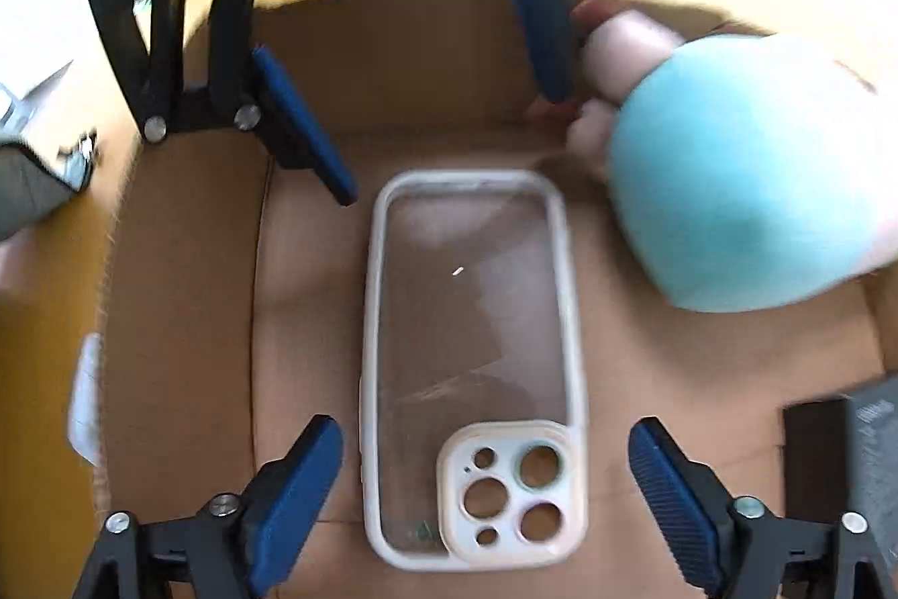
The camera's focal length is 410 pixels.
Can the hand, opened 6 cm, get around the phone case seen at (x=474, y=399)? Return a boolean.
False
what depth is the phone case seen at (x=474, y=399) at
In centimeters, please.
Relative to the camera, the phone case seen at (x=474, y=399) sits at a depth of 15.4 cm.
